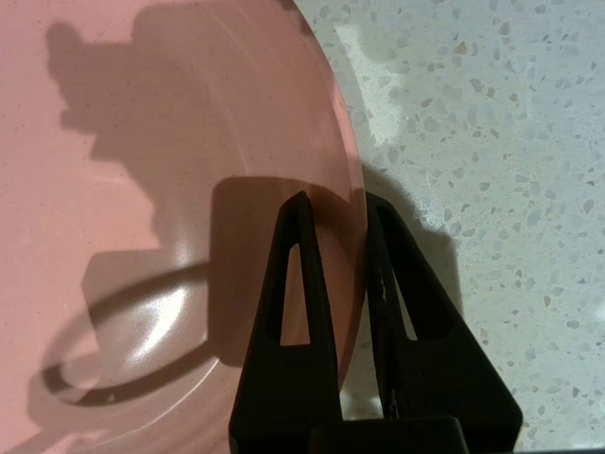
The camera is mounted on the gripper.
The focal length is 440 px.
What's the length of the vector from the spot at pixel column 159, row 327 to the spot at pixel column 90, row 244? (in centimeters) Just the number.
3.5
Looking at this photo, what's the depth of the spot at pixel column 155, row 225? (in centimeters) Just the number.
14.1
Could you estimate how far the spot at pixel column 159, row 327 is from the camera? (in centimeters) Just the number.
14.5
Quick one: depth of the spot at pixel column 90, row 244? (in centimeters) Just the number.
14.0
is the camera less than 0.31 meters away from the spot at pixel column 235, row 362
yes
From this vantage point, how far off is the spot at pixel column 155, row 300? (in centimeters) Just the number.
14.6
